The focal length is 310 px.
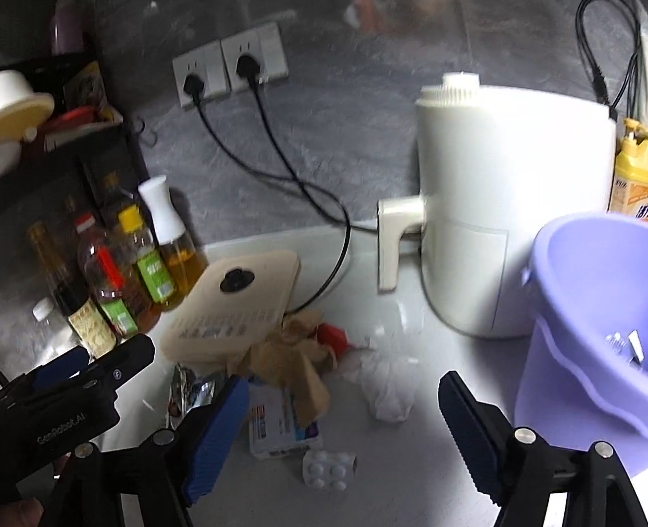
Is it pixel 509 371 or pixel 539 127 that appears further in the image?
pixel 509 371

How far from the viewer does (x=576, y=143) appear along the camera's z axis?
170 millimetres

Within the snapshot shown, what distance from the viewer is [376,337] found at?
341 millimetres

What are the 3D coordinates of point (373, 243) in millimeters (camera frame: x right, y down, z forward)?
(80, -33, 490)

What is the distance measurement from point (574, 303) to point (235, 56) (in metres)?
0.503

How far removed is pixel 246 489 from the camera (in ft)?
0.680

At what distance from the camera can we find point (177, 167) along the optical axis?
1.525 feet

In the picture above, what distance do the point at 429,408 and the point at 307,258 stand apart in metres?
0.329

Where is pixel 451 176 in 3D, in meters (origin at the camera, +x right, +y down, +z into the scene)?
(0.108, -0.077, 0.239)

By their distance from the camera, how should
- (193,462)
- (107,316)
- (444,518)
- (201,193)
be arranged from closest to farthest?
(193,462) → (444,518) → (107,316) → (201,193)

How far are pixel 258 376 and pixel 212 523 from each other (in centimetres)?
15.7

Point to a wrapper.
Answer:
[623, 346]

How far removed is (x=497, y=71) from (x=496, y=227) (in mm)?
295

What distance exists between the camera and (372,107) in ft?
1.290

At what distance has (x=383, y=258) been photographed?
0.355 meters

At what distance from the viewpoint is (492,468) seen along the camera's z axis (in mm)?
54

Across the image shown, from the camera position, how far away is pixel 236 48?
13.72 inches

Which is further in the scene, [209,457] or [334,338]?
[334,338]
